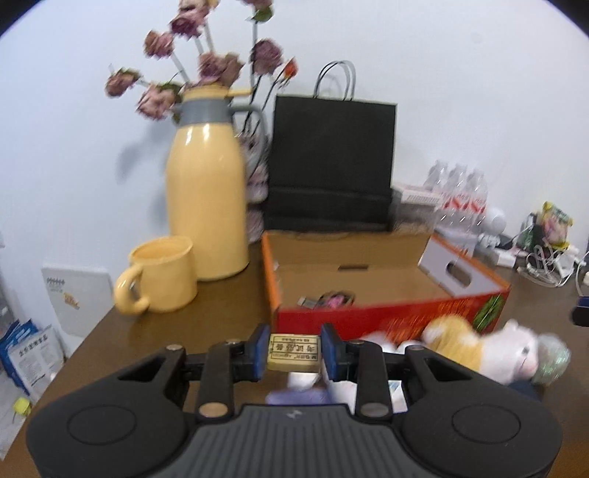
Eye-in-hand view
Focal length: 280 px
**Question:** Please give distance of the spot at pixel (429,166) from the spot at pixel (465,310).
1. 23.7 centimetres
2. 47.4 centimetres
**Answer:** 2

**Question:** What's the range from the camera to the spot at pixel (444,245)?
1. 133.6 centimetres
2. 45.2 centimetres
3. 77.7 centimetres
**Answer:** 2

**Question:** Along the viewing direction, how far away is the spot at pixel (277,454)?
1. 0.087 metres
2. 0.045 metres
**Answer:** 2

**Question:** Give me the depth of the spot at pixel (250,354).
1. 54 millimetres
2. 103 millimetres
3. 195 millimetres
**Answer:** 2

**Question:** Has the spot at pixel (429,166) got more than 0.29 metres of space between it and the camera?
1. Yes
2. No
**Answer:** 1

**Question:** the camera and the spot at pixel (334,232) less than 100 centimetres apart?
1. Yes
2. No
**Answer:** 1

